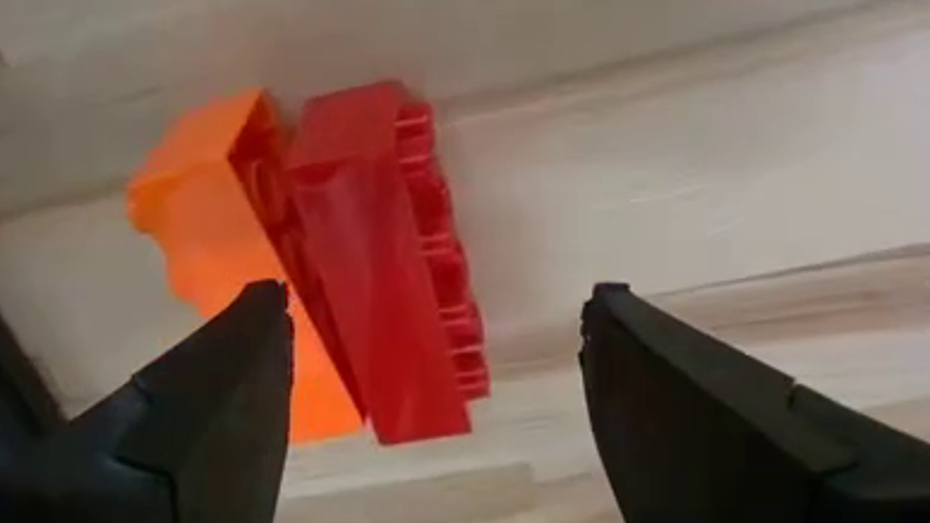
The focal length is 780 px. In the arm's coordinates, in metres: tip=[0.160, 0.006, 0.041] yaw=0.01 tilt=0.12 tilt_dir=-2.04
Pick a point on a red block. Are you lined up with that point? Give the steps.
Red block: pixel (365, 173)
Where the gripper would land: (437, 237)
Gap right in the image ~ -0.012 m
Gap up in the image ~ 0.013 m
Image right, in the arm's axes = (cos(yaw), sin(yaw)) = (cos(0.01), sin(0.01)) = (1.000, 0.010)
Image up, in the arm's axes = (-sin(yaw), cos(yaw)) = (-0.010, 1.000)
Move = gap right * image right + gap up * image up = -0.012 * (1.000, 0.010) + 0.013 * (-0.010, 1.000) = (-0.012, 0.013) m
New position = tip + move = (0.160, 0.006) + (-0.012, 0.013) = (0.148, 0.019) m
Distance to move = sqrt((-0.012)**2 + 0.013**2) = 0.018 m
Lined up (within 0.02 m)? 0.018 < 0.02, so yes
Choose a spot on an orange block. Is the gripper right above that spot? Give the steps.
Orange block: pixel (209, 200)
Where the gripper would land: (437, 237)
Gap right in the image ~ -0.038 m
Gap up in the image ~ 0.005 m
Image right, in the arm's axes = (cos(yaw), sin(yaw)) = (cos(0.01), sin(0.01)) = (1.000, 0.010)
Image up, in the arm's axes = (-sin(yaw), cos(yaw)) = (-0.010, 1.000)
Move = gap right * image right + gap up * image up = -0.038 * (1.000, 0.010) + 0.005 * (-0.010, 1.000) = (-0.038, 0.005) m
New position = tip + move = (0.160, 0.006) + (-0.038, 0.005) = (0.122, 0.011) m
Distance to move = sqrt((-0.038)**2 + 0.005**2) = 0.038 m
Lined up (within 0.02 m)? 0.038 >= 0.02, so no
